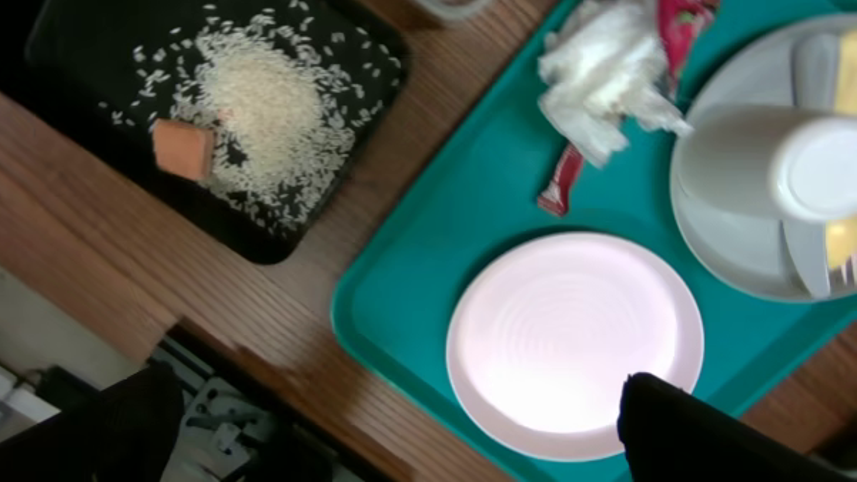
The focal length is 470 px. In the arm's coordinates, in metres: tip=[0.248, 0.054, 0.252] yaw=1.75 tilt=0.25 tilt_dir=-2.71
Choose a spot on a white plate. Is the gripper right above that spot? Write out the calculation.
White plate: at (576, 313)
Spot straight below the gripper: (423, 199)
Gap right in the image ≈ 0.120 m
Gap up in the image ≈ -0.086 m
Image right, in the arm's axes = (cos(yaw), sin(yaw)) = (cos(1.75), sin(1.75)) = (-0.178, 0.984)
Image up, in the arm's axes = (-sin(yaw), cos(yaw)) = (-0.984, -0.178)
Move = gap right · image right + gap up · image up = 0.120 · (-0.178, 0.984) + (-0.086) · (-0.984, -0.178) = (0.063, 0.133) m
Target = tip + move = (0.248, 0.054) + (0.063, 0.133) = (0.311, 0.187) m
Length of the move = √(0.063² + 0.133²) = 0.147 m
Lined up (within 0.02 m)? 0.147 ≥ 0.02, so no
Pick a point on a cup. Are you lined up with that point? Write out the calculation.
Cup: at (766, 156)
Spot straight below the gripper: (423, 199)
Gap right in the image ≈ 0.186 m
Gap up in the image ≈ 0.039 m
Image right, in the arm's axes = (cos(yaw), sin(yaw)) = (cos(1.75), sin(1.75)) = (-0.178, 0.984)
Image up, in the arm's axes = (-sin(yaw), cos(yaw)) = (-0.984, -0.178)
Move = gap right · image right + gap up · image up = 0.186 · (-0.178, 0.984) + 0.039 · (-0.984, -0.178) = (-0.071, 0.176) m
Target = tip + move = (0.248, 0.054) + (-0.071, 0.176) = (0.177, 0.230) m
Length of the move = √((-0.071)² + 0.176²) = 0.190 m
Lined up (within 0.02 m)? 0.190 ≥ 0.02, so no
